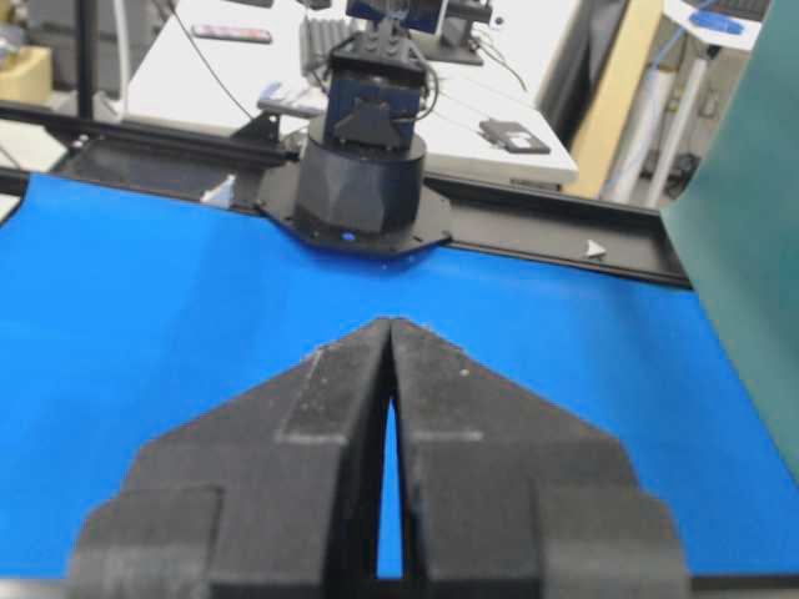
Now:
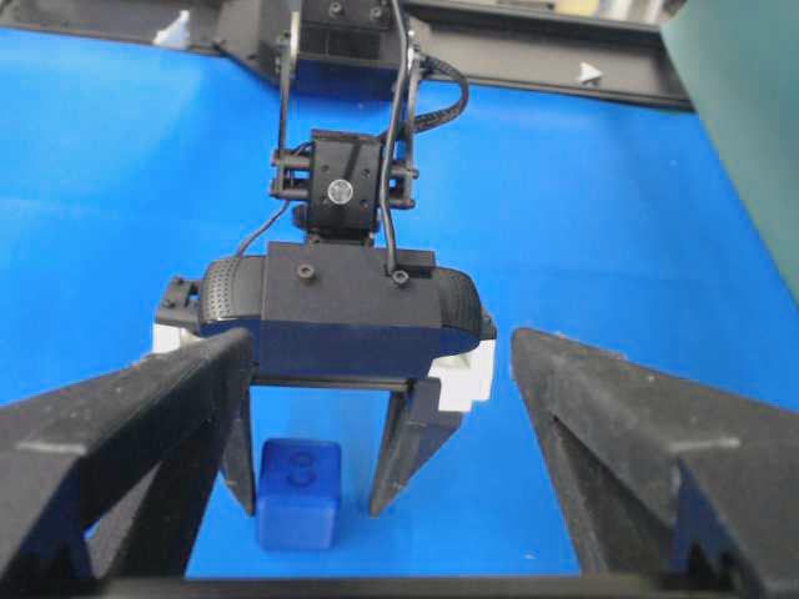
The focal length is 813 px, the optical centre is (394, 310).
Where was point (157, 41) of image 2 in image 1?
[205, 200]
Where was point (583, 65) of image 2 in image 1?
[589, 242]
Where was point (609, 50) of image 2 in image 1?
[613, 230]
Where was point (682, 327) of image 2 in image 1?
[679, 489]
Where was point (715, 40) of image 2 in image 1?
[710, 227]
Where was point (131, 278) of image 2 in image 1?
[167, 411]
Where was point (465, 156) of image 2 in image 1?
[478, 318]
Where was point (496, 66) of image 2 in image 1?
[509, 239]
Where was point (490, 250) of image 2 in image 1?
hidden
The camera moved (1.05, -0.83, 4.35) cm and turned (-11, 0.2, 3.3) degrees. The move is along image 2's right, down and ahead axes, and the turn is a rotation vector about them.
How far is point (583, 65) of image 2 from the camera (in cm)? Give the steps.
Match in image 1: (589, 242)
Lens distortion: small
Without the rotation = (589, 242) rotated by (11, -0.2, -3.3) degrees = (584, 69)
Shift in y = 69 − 65 = 4 px, too small to triangulate
Depth by eye ≈ 80.4 cm
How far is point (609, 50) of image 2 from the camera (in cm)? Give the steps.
Match in image 1: (613, 230)
Lens distortion: small
Without the rotation = (613, 230) rotated by (11, -0.2, -3.3) degrees = (609, 54)
Shift in y = 54 − 50 = 4 px, too small to triangulate
Depth by eye ≈ 84.5 cm
